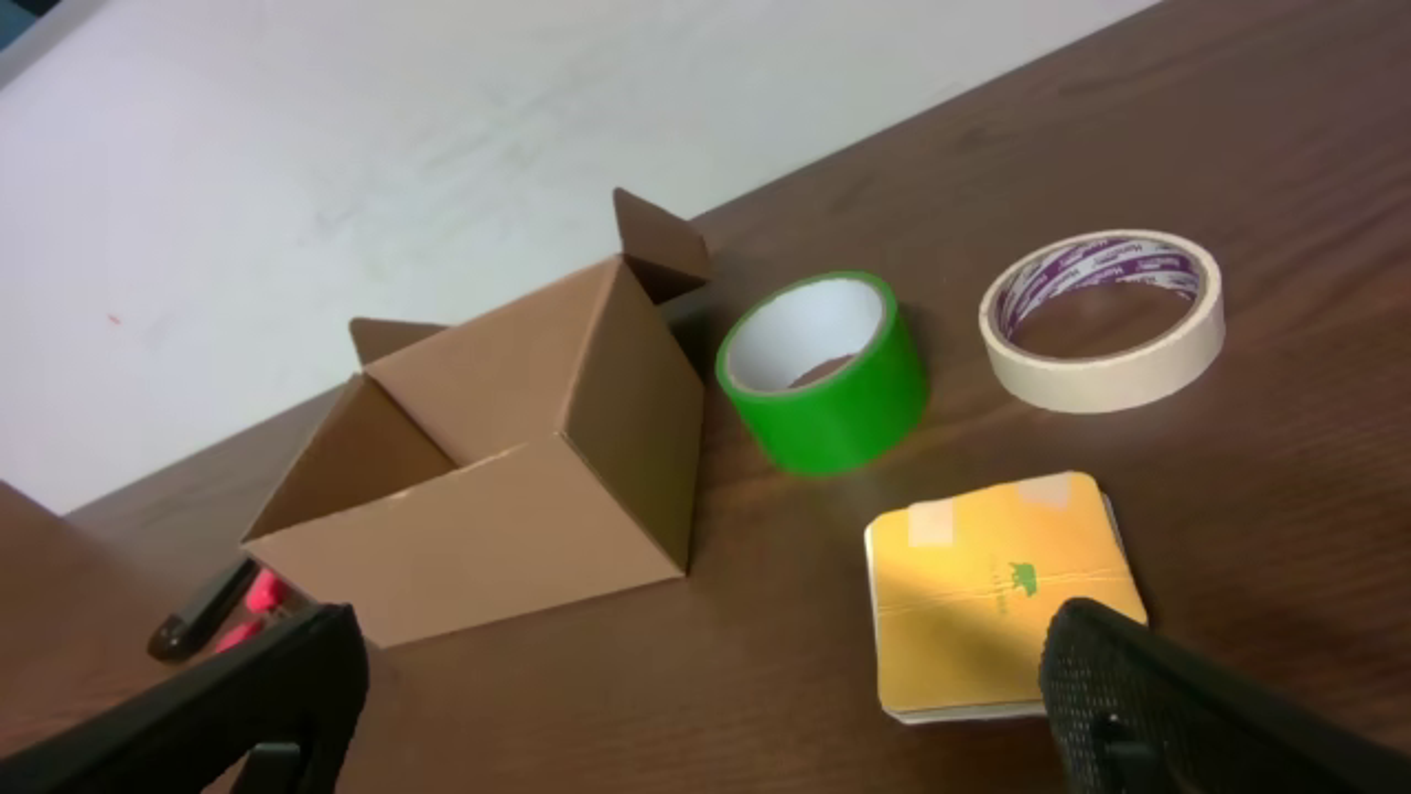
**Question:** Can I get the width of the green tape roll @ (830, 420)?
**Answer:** 82 millimetres or so.

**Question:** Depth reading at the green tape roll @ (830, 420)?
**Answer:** Its depth is about 305 millimetres.

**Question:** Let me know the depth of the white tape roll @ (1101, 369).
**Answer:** The camera is 268 millimetres from the white tape roll @ (1101, 369).

